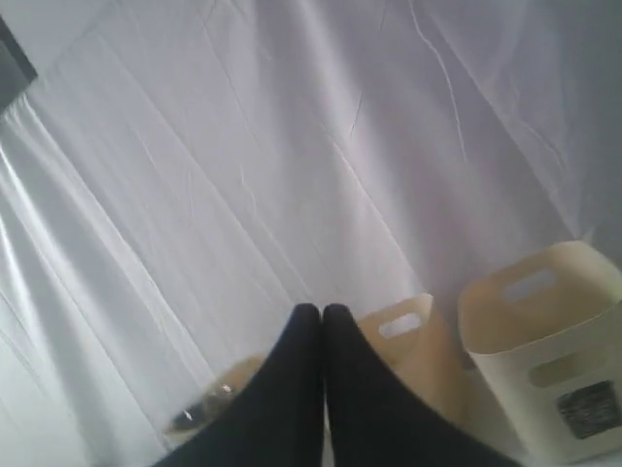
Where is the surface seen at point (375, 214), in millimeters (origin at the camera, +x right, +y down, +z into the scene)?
(116, 2, 847)

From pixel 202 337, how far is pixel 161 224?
0.828 ft

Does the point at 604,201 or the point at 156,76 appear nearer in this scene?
the point at 604,201

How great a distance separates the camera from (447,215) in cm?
81.3

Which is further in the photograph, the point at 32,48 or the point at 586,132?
the point at 32,48

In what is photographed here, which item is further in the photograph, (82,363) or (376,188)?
(82,363)

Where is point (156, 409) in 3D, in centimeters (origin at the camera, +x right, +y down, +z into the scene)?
(-34.5, 44.2, 109.0)

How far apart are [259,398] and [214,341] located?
0.980 m

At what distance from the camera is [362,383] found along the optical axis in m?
0.077

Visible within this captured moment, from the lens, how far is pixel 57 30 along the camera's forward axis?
38.20 inches

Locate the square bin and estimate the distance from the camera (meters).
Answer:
[549, 341], 0.482 meters

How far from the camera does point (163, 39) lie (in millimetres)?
901

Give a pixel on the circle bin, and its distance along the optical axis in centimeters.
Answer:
(219,394), 85.8 centimeters

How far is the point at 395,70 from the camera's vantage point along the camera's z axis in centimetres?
79.1

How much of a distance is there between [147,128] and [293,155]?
1.012ft

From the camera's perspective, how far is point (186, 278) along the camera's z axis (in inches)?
39.15

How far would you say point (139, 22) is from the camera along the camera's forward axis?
35.84 inches

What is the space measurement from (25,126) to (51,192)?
0.149m

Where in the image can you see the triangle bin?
(408,341)

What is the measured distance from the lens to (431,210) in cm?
81.8
